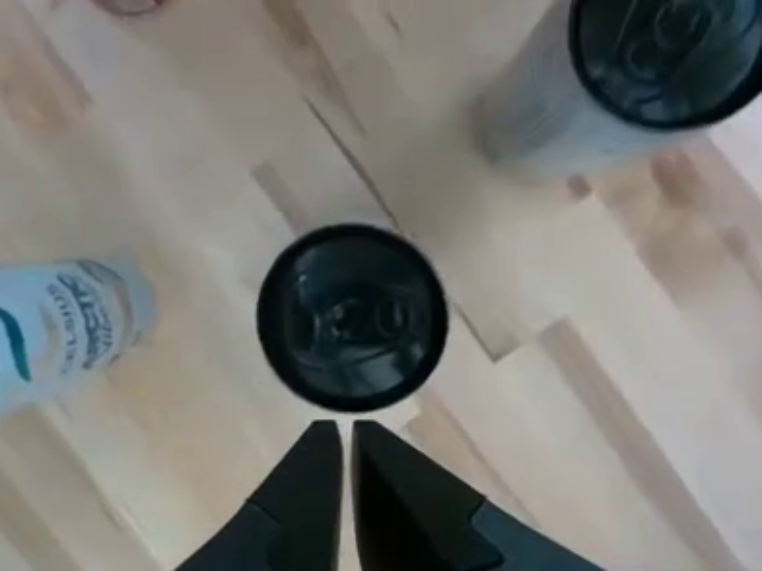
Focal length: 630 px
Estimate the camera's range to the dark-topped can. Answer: ~0.180 m
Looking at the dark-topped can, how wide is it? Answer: ~0.054 m
